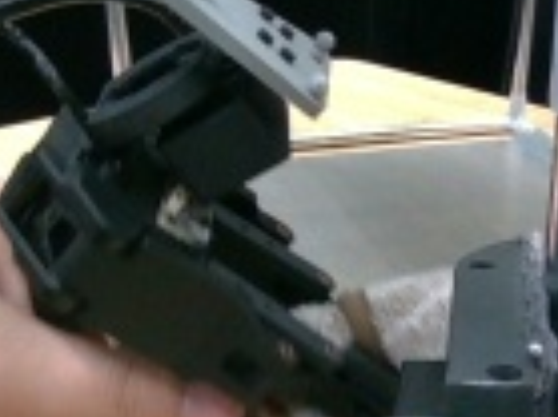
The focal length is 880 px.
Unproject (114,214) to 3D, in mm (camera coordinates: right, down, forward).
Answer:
(-38, 2, 230)

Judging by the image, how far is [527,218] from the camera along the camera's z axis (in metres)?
0.471

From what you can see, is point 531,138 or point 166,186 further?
point 531,138

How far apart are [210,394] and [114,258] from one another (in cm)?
5.0

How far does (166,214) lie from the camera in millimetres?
240

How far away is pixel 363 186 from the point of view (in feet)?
1.714

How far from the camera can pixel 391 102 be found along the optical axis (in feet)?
2.240

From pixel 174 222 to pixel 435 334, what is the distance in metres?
0.086

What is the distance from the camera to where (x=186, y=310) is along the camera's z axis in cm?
23.6

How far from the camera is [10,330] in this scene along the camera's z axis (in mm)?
245

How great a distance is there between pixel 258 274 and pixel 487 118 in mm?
404

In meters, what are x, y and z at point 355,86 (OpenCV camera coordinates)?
(0.065, -0.100, 0.732)

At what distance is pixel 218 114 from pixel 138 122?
0.020 metres

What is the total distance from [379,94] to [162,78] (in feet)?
1.556

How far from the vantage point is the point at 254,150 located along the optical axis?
23.3 cm

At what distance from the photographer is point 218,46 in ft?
0.692

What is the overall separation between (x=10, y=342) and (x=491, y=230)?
28.0 centimetres

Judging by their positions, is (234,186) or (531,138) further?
(531,138)

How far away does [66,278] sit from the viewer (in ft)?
0.762

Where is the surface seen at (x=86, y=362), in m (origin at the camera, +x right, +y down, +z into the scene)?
(-0.049, 0.041, 0.248)
